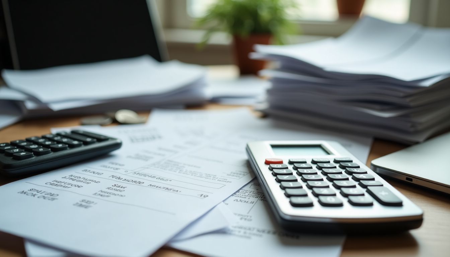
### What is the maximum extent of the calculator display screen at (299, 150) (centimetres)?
Roughly 4.3 centimetres.

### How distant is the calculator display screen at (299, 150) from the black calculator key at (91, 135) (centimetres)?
Roughly 16.3 centimetres in a straight line.

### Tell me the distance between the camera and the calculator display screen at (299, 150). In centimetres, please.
Approximately 41.4 centimetres.

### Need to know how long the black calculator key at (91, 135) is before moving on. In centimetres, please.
About 3.0 centimetres, I think.

